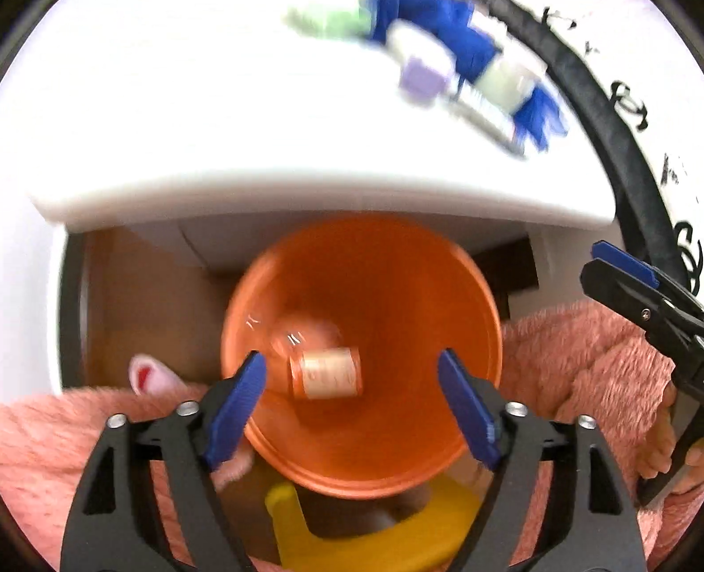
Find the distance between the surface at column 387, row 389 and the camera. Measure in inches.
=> 14.3 inches
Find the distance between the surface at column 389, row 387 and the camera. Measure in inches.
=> 14.2 inches
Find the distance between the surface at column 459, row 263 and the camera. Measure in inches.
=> 9.5 inches
